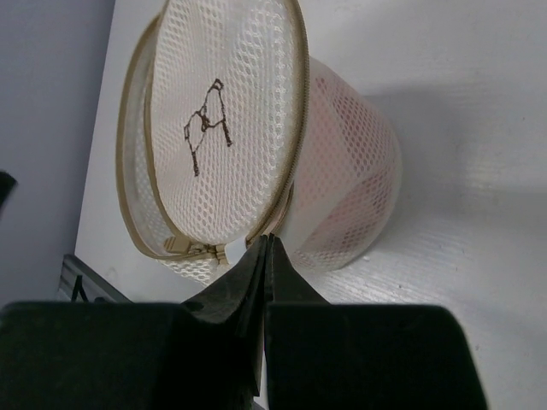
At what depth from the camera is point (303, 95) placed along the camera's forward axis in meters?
0.141

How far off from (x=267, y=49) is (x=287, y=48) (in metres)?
0.012

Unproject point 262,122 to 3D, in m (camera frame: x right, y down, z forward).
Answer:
(-0.008, -0.037, 0.156)

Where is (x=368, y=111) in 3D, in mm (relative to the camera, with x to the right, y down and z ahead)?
(54, -57, 206)

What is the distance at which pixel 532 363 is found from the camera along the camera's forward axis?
19.5 centimetres

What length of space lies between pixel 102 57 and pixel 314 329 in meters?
0.809

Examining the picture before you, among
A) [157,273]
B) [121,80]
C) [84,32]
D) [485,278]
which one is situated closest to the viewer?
[485,278]

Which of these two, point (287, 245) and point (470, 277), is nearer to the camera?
point (287, 245)

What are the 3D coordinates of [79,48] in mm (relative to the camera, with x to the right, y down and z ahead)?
(-394, -304, 651)

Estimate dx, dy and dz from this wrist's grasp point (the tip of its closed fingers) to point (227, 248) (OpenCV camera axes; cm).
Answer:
(-2.2, 0.5, 2.9)

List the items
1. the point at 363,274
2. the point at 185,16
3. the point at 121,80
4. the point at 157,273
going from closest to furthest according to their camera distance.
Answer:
1. the point at 185,16
2. the point at 363,274
3. the point at 157,273
4. the point at 121,80

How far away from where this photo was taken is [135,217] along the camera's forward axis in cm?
22.8

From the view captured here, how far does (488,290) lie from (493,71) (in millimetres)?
144

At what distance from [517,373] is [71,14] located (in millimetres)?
832

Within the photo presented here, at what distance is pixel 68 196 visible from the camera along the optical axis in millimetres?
681

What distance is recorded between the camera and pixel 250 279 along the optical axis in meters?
0.095

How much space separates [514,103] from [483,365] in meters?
0.167

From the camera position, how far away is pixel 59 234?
682 millimetres

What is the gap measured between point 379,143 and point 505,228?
97 mm

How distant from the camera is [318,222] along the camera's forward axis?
0.590ft

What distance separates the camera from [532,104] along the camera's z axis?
0.205m

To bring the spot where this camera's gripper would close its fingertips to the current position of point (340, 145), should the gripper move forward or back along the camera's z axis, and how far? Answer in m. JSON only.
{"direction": "forward", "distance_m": 0.030}

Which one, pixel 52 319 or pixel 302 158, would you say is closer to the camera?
pixel 52 319

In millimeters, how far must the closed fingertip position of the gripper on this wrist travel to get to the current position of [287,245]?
17

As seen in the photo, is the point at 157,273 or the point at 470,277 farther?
the point at 157,273

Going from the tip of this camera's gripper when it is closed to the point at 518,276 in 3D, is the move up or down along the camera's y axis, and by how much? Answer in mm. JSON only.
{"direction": "down", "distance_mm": 26}

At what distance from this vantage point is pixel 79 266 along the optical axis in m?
0.637
